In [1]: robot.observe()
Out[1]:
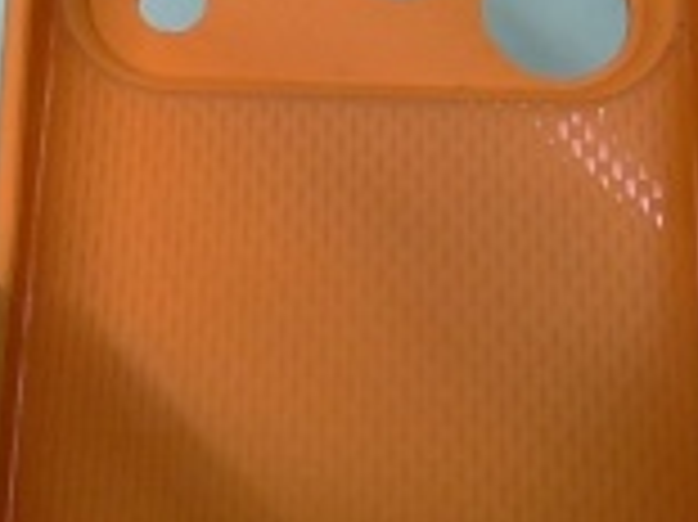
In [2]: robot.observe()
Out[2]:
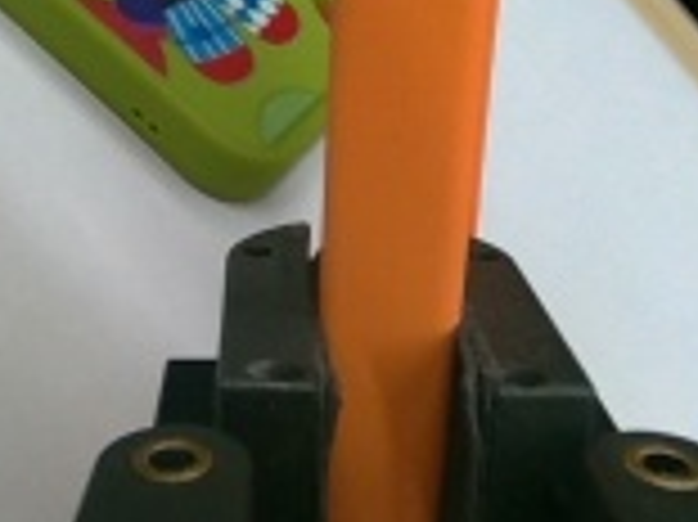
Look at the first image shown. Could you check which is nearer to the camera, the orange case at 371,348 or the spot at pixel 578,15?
orange case at 371,348
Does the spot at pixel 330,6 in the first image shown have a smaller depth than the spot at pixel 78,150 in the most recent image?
yes
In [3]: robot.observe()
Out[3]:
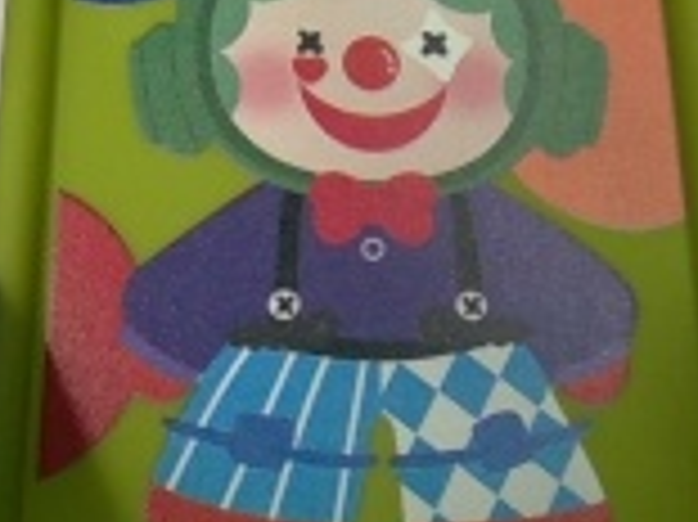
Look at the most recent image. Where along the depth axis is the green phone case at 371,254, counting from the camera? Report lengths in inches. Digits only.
3
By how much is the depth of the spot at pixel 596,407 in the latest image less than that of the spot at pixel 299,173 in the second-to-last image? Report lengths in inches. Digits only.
6
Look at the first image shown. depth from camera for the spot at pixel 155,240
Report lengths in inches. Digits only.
3
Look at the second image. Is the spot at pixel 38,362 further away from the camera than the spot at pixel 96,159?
no
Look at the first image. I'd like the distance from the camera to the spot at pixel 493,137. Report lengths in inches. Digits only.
4
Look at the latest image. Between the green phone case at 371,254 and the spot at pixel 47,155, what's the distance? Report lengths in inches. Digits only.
1
